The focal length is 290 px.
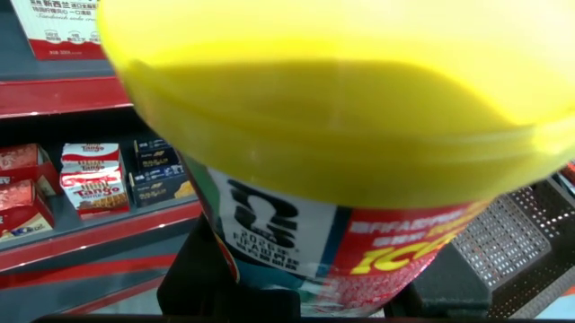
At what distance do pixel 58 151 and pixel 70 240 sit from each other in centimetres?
19.3

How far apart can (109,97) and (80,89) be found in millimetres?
32

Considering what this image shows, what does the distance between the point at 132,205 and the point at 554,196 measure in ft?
2.999

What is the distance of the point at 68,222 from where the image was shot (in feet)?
2.078

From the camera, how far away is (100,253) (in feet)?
3.086

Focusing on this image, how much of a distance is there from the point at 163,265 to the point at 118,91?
2.575 feet

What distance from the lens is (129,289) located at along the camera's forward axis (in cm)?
94.4

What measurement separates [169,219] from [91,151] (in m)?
0.231

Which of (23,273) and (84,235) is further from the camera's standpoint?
(23,273)

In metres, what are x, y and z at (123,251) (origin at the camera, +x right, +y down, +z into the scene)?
(-0.538, 0.306, 0.985)

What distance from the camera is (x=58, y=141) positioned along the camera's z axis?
655mm

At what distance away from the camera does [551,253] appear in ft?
1.883

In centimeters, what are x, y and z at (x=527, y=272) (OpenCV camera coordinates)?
(44.6, 20.6, 53.8)

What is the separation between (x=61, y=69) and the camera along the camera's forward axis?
0.355 m

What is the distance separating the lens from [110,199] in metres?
0.622

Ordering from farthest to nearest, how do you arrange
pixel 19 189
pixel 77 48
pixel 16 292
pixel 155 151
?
pixel 16 292 → pixel 155 151 → pixel 19 189 → pixel 77 48

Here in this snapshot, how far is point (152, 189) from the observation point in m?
0.661

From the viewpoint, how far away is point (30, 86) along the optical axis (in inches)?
13.34

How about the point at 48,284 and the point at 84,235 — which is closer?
the point at 84,235

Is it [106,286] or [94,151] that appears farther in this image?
[106,286]

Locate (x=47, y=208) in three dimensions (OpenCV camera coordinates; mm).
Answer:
(-486, 99, 604)

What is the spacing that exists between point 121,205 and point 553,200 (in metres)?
0.921

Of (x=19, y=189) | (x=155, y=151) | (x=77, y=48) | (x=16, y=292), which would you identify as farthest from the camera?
(x=16, y=292)
